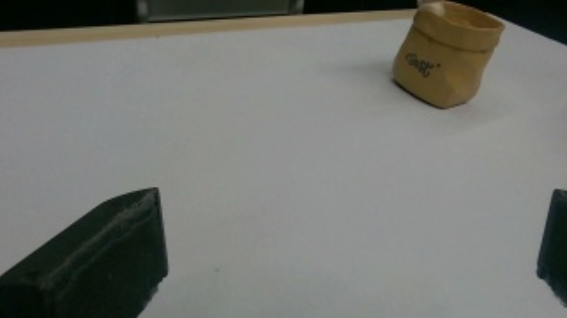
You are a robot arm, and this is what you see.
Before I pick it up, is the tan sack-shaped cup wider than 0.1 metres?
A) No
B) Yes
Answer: A
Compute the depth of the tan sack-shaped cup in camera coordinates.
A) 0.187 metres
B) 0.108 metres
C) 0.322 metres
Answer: C
